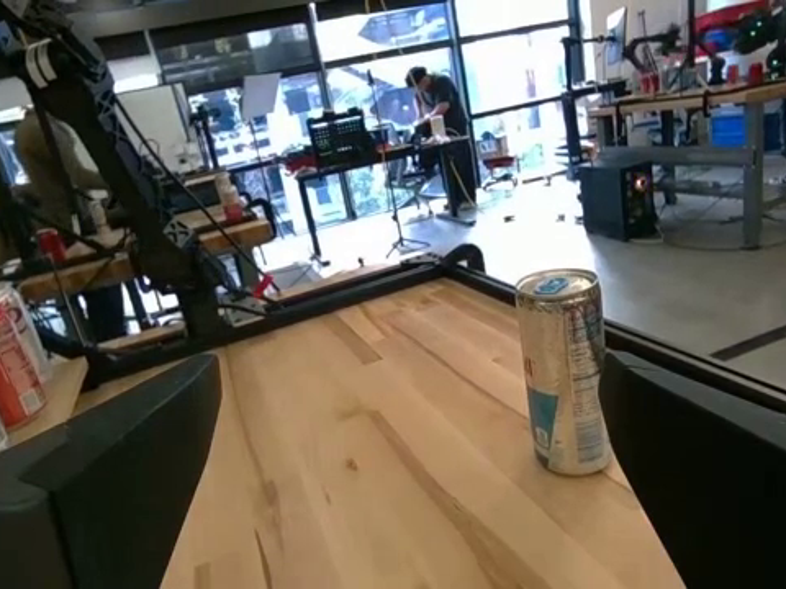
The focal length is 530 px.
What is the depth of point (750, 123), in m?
2.60
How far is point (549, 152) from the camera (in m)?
4.62
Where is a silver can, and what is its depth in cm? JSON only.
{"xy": [559, 293], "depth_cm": 32.5}
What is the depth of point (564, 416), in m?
0.35
